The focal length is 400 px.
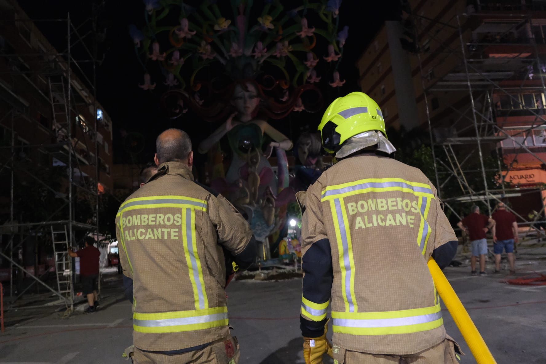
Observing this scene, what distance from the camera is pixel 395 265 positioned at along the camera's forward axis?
180 centimetres

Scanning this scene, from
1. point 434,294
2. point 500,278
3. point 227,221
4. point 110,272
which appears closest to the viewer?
point 434,294

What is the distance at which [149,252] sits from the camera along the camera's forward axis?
2.18 meters

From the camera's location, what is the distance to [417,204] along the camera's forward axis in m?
1.93

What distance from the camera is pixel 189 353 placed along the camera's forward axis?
206cm

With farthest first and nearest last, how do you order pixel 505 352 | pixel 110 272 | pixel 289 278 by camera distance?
pixel 110 272, pixel 289 278, pixel 505 352

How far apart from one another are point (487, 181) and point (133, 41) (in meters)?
20.1

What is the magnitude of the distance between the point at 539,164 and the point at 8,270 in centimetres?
3042

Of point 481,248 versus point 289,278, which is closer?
point 481,248

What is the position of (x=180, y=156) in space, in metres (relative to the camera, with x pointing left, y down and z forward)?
(0.59, -0.17, 2.53)

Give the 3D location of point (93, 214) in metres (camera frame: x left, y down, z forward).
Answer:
(6.23, 1.11, 13.75)

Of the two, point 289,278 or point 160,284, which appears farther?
point 289,278

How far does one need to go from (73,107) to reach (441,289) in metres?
13.7

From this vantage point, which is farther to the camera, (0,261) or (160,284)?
(0,261)

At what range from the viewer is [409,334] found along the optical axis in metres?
1.74

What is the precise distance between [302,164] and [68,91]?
984 cm

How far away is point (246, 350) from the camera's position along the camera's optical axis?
194 inches

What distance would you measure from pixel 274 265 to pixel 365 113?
14292 mm

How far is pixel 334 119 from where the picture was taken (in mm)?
2141

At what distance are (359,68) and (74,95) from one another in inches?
1529

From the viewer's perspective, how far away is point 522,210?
87.8ft

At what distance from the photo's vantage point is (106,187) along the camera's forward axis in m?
39.6

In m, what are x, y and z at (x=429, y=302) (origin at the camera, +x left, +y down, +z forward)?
(-0.72, 0.55, 1.81)
